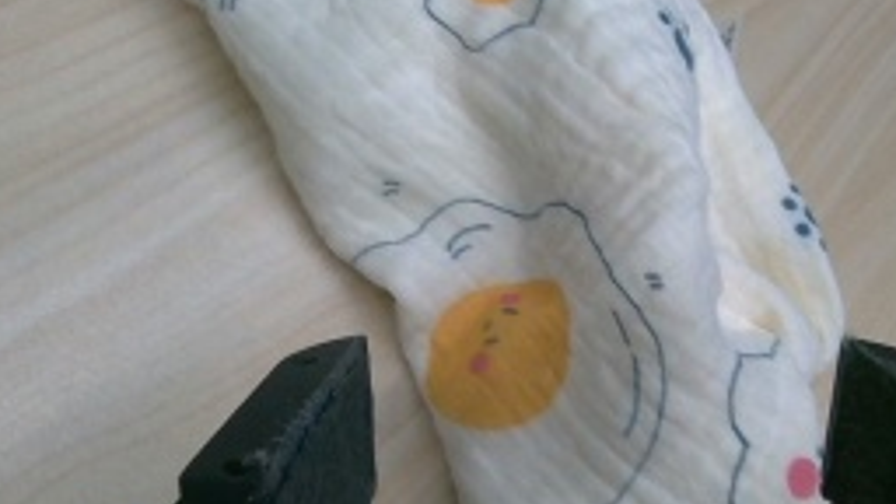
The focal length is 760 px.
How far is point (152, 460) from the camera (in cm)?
14.3
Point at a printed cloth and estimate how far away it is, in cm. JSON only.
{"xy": [582, 253], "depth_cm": 14.3}
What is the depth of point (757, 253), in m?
0.17
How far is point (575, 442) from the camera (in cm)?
14.3
